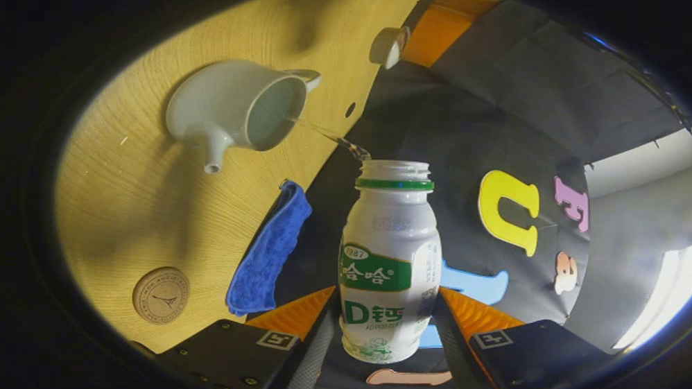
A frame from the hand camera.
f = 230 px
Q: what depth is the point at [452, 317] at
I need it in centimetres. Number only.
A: 9.0
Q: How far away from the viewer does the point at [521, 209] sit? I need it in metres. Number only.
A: 0.616
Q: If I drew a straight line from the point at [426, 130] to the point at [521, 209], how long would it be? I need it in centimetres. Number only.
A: 47.0
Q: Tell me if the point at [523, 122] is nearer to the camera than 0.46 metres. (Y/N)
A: N
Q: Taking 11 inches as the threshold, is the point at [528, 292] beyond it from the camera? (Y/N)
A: Y
